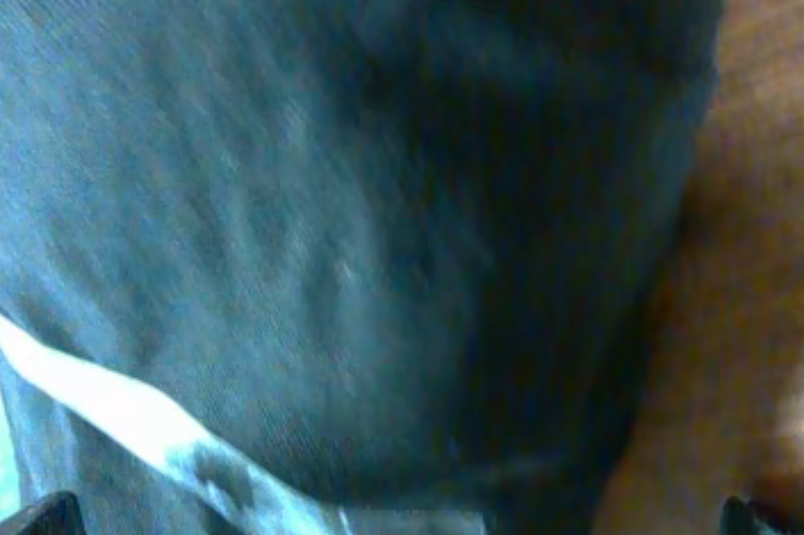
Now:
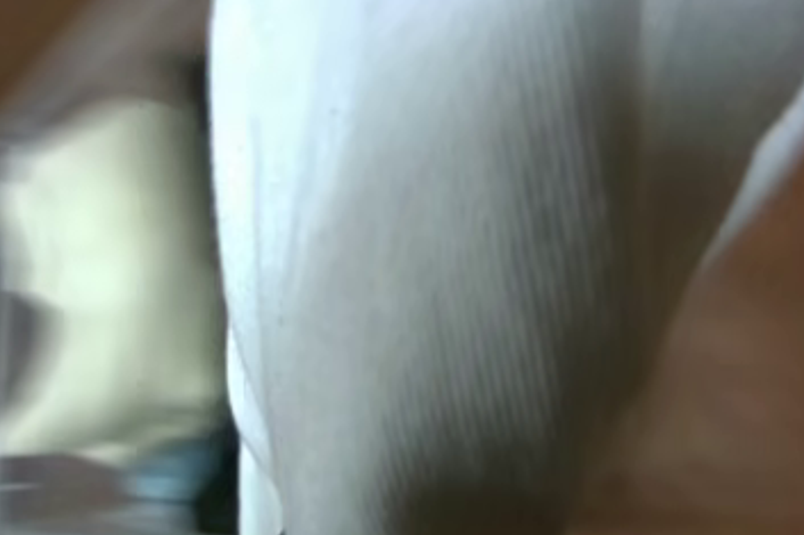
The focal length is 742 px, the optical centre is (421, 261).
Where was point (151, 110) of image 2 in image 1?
out of view
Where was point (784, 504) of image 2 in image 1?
out of view
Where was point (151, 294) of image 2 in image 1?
out of view
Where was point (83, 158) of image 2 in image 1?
out of view
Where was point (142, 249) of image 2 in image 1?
out of view
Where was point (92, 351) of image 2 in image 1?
out of view
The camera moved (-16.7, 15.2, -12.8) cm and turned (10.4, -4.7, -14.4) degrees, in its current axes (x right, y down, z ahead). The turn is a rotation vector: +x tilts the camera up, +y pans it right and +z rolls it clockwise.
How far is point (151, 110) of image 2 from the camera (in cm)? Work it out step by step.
In image 1: out of view, so can't triangulate
Depth: about 44.5 cm
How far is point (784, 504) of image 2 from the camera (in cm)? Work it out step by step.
In image 1: out of view, so can't triangulate
Depth: about 26.1 cm
